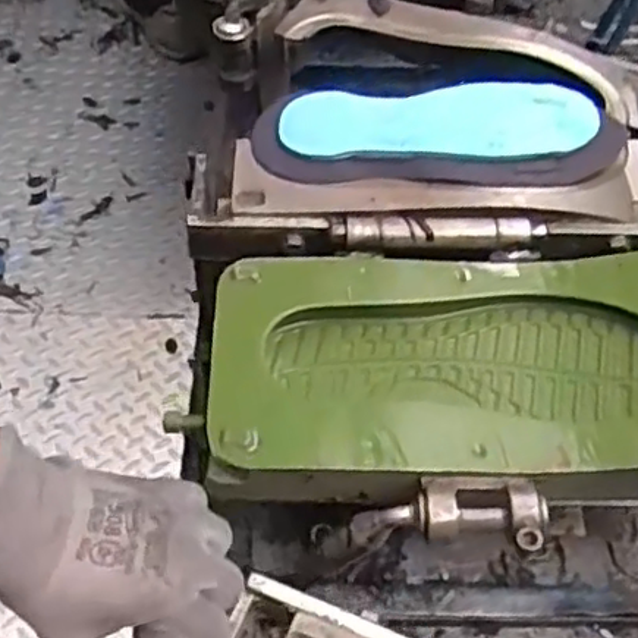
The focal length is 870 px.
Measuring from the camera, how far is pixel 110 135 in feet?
6.309

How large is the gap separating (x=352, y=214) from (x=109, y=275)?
1099 millimetres

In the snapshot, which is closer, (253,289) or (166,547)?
(166,547)

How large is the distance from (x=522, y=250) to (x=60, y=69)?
65.95 inches

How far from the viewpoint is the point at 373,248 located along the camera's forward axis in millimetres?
649

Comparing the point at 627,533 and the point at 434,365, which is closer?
the point at 434,365

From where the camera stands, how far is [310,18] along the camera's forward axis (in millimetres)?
821

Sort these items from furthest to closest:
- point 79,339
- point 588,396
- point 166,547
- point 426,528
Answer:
point 79,339
point 588,396
point 426,528
point 166,547

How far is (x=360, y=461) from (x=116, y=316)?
1149 mm

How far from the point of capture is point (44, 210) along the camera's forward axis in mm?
1787

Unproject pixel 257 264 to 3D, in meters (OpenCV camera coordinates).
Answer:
(-0.045, -0.040, 0.638)

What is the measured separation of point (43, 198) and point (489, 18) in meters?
1.230

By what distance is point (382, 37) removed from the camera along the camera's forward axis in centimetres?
80.9

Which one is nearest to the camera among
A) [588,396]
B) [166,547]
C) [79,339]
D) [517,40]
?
[166,547]

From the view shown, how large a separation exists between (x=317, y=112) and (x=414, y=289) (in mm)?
173

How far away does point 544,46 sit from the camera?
78.4 centimetres

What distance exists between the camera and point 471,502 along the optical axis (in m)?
0.532

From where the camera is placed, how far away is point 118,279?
5.477 feet

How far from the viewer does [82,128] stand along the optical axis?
1.933m

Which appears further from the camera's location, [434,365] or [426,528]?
[434,365]

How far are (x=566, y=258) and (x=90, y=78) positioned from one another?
1655 millimetres

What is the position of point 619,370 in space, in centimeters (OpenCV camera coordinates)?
(21.2, 3.6, 61.3)

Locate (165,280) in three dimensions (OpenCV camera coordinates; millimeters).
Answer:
(-294, -73, 1666)
